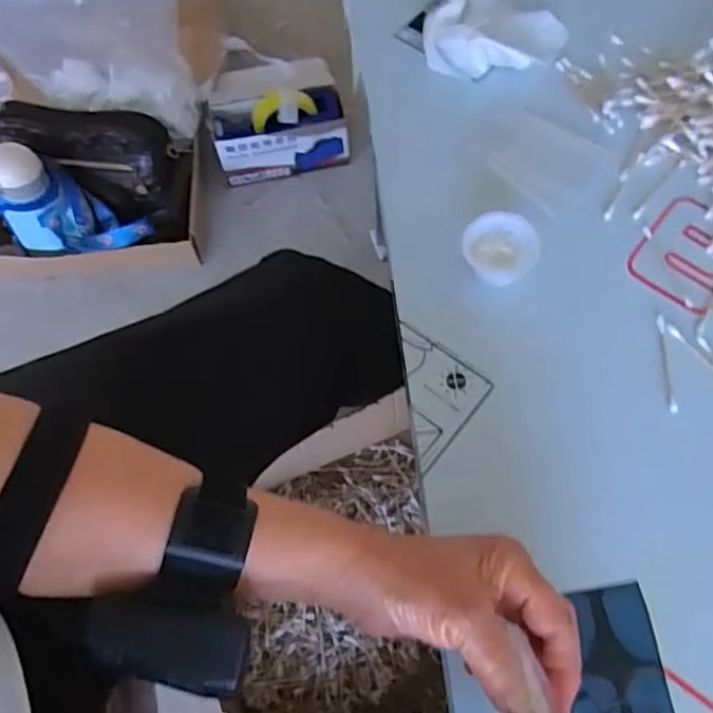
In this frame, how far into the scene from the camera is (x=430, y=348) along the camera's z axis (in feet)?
1.51

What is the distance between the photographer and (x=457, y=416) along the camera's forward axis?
43.9 cm

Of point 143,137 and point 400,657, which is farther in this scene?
point 143,137

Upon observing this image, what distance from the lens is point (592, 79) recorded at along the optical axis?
0.55 m

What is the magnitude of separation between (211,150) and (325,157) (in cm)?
18.2

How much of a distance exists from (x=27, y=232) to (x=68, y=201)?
7.2cm

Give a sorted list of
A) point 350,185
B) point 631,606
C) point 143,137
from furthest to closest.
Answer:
1. point 350,185
2. point 143,137
3. point 631,606

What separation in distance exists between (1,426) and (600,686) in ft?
1.13

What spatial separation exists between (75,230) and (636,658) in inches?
35.42

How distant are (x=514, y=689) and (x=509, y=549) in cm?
6.4

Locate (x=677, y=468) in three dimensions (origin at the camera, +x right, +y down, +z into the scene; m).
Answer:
(0.217, 0.076, 0.423)

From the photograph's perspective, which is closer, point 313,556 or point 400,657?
point 313,556

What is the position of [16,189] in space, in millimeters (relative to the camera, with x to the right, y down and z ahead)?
(-446, -218, 892)

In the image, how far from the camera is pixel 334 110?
1065 millimetres

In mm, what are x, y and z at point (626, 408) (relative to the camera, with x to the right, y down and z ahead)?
(189, 36, 441)

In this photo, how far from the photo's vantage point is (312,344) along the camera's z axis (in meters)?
0.65

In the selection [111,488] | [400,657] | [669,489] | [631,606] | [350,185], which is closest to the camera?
[111,488]

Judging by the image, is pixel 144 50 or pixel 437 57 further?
pixel 144 50

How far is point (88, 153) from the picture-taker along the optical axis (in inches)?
38.09

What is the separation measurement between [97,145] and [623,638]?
918 mm

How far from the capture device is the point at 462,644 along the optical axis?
0.946 ft

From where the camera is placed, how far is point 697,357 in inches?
17.58

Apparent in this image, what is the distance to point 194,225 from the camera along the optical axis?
1.10 metres
